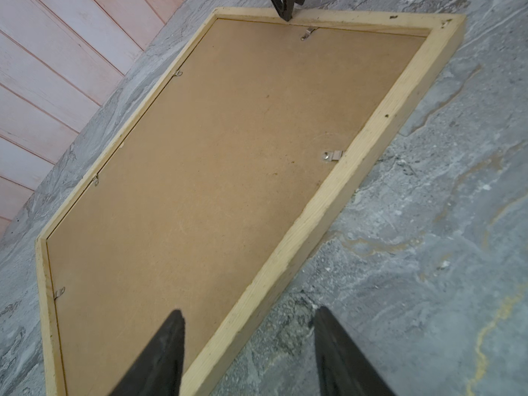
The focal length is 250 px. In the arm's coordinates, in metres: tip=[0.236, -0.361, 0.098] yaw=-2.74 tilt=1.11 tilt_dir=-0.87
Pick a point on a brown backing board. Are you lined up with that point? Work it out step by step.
Brown backing board: pixel (214, 174)
Spot straight below the gripper: (316, 334)
Offset right in the picture ≈ -0.080 m
Offset up in the picture ≈ 0.132 m
Picture right, in the arm's axes = (cos(yaw), sin(yaw)) = (cos(-2.74), sin(-2.74)) = (-0.920, -0.391)
Picture up, in the arm's axes = (-sin(yaw), cos(yaw)) = (0.391, -0.920)
Move = offset right · picture right + offset up · picture up = -0.080 · (-0.920, -0.391) + 0.132 · (0.391, -0.920) = (0.125, -0.090) m
New position = tip + move = (0.236, -0.361) + (0.125, -0.090) = (0.361, -0.451) m
Distance to move = √(0.125² + (-0.090)²) = 0.154 m
Lined up (within 0.02 m)? 0.154 ≥ 0.02, so no
